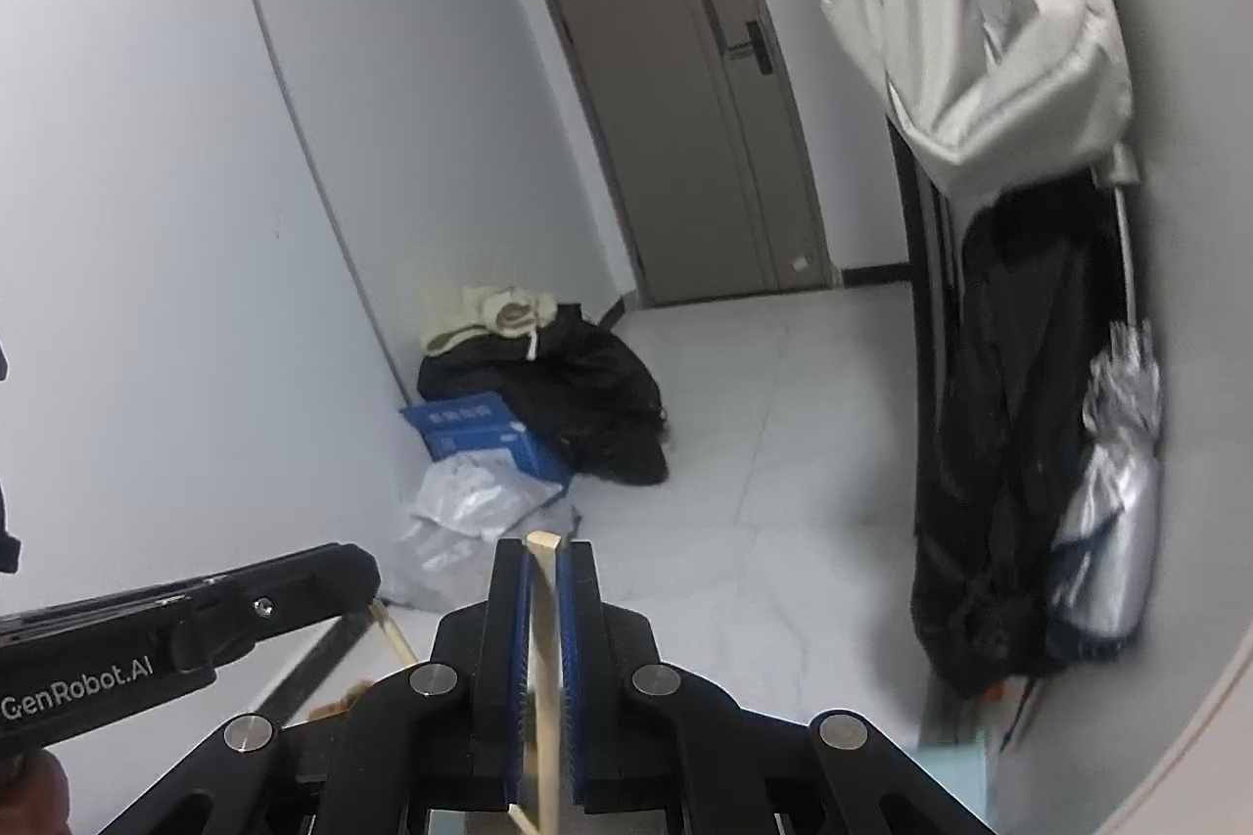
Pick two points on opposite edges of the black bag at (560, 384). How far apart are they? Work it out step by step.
True size ≈ 28.6 cm
Endpoints: (536, 435), (591, 323)
Size in the image = √((591 − 536)² + (435 − 323)²) = 125 px
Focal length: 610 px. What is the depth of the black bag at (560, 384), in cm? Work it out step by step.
Distance = focal length × true size ÷ size in the image = 610 × 28.6 ÷ 125 = 139.6 cm
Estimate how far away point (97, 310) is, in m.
0.813
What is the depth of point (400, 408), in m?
1.452
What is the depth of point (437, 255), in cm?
160.7
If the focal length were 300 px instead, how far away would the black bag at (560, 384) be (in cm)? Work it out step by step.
Distance = focal length × true size ÷ size in the image = 300 × 28.6 ÷ 125 = 68.6 cm
